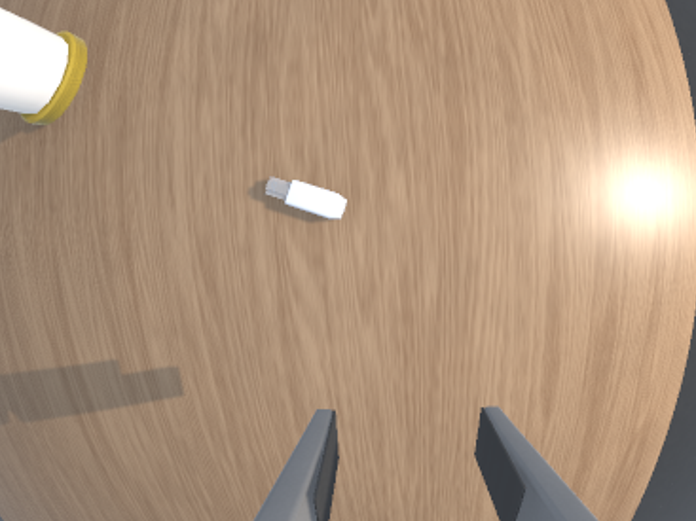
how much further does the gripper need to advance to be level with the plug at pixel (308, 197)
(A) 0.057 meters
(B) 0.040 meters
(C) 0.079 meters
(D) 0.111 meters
D
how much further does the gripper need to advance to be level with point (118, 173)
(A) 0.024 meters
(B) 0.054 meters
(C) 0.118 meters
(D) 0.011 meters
C
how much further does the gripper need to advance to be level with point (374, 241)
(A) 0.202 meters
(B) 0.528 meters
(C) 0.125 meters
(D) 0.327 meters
C
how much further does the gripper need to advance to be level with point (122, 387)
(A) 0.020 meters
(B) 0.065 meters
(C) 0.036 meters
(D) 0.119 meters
D
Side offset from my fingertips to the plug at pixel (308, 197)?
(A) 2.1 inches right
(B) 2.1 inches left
B
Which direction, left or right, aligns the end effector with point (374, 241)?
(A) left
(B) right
A
